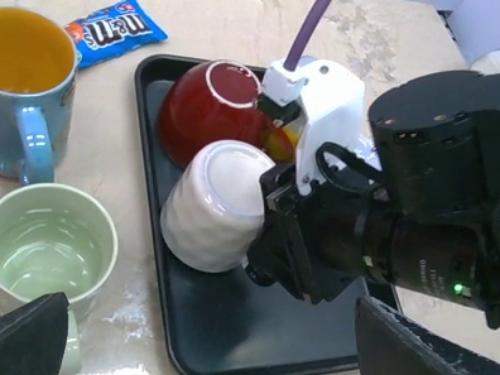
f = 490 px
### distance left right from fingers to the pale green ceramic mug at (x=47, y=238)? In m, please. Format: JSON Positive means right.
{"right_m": -0.139}

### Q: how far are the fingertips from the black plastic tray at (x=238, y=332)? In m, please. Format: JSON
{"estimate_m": 0.296}

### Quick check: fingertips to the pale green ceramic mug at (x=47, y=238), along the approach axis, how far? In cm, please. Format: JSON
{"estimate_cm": 17.1}

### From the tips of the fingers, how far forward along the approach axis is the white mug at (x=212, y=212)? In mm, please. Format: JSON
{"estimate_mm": 174}

